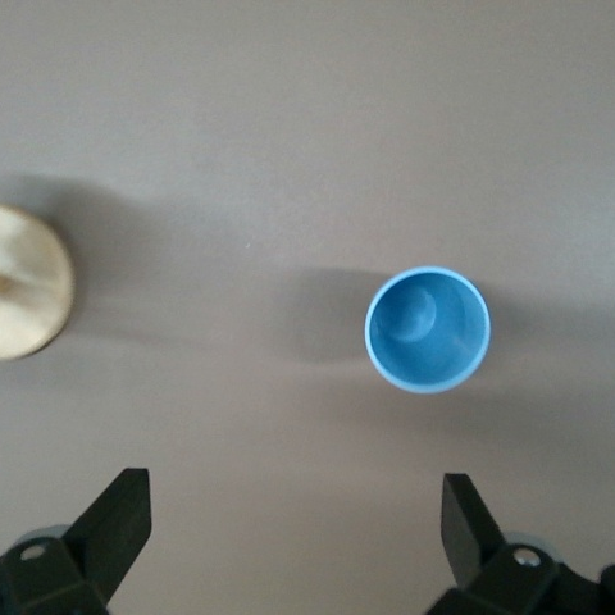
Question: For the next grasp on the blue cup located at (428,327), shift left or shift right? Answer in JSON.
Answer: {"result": "right"}

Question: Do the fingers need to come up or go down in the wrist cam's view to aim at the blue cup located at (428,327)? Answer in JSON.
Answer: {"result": "up"}

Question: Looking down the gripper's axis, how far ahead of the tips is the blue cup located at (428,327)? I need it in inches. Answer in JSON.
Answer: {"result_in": 10.0}

